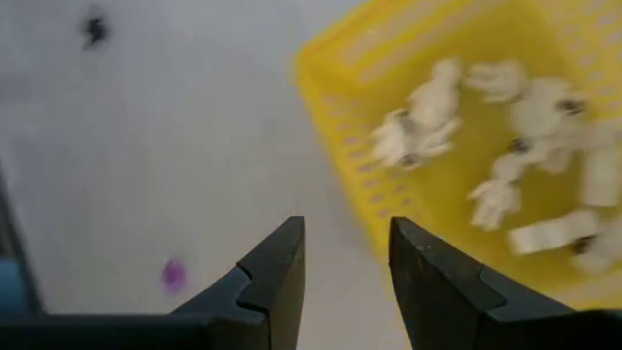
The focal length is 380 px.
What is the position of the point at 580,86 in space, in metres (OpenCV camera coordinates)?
(0.113, -0.037, 0.154)

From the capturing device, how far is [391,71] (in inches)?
7.16

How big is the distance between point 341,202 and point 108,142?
0.622ft

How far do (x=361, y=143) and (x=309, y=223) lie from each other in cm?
6.8

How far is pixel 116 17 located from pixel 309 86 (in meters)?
0.205

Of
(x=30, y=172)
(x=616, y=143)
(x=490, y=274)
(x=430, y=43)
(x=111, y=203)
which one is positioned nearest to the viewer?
(x=490, y=274)

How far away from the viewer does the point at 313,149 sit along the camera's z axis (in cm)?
21.6

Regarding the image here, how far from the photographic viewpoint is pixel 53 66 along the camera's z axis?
0.310 metres

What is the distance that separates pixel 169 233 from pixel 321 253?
11.4cm

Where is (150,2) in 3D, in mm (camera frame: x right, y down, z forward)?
(-111, -120, 265)

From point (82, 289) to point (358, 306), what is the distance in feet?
0.750

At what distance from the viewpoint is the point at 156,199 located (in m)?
0.266

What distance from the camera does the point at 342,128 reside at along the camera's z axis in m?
0.162

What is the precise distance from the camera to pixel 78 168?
0.300 meters

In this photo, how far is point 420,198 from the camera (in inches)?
7.24

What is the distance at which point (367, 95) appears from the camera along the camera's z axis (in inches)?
7.38

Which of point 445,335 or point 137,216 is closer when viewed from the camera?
point 445,335

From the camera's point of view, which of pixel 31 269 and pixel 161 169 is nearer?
pixel 161 169

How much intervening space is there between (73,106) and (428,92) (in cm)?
27.4

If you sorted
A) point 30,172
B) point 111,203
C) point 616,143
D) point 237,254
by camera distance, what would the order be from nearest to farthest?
point 616,143 → point 237,254 → point 111,203 → point 30,172

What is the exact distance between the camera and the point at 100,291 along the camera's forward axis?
293 mm

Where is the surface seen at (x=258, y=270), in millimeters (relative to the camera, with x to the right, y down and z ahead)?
(-10, 18, 73)
